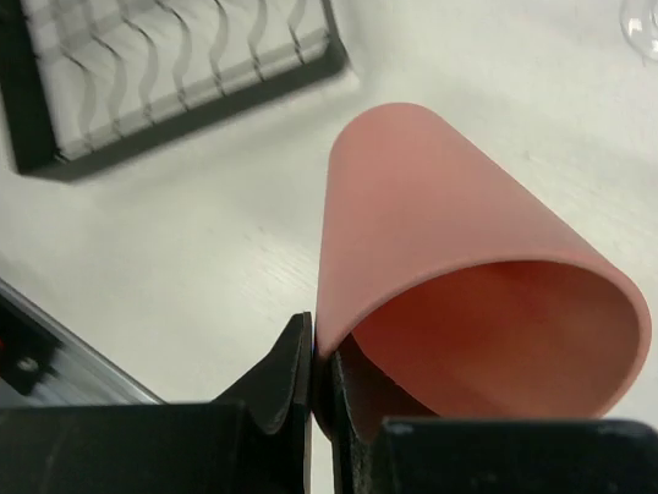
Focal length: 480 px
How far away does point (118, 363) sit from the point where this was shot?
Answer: Point (118, 363) sits about 17.8 in away.
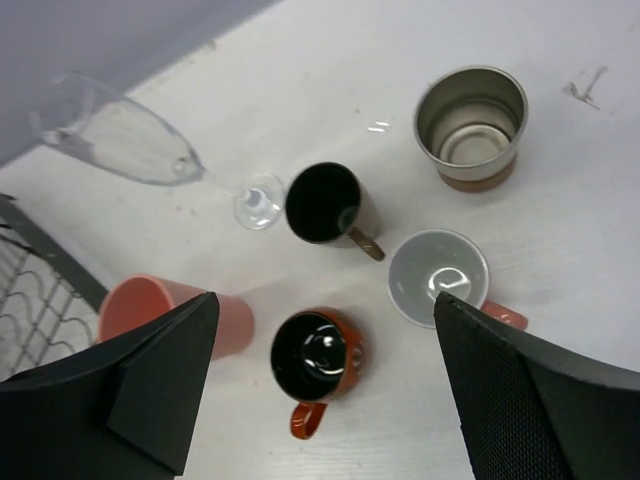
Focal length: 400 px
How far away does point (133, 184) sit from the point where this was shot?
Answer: Point (133, 184) sits about 20.9 in away.
